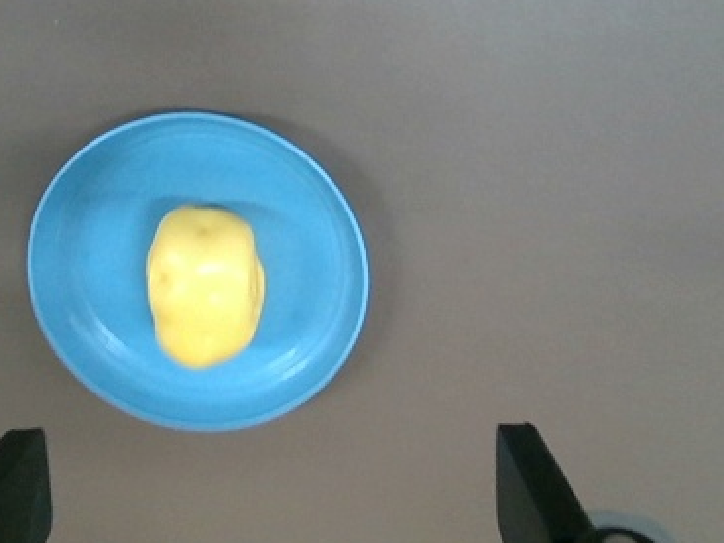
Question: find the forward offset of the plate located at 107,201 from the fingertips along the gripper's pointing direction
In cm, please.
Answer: Roughly 28.3 centimeters.

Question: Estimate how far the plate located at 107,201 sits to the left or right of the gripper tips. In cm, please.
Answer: It comes to 11.3 centimeters left.

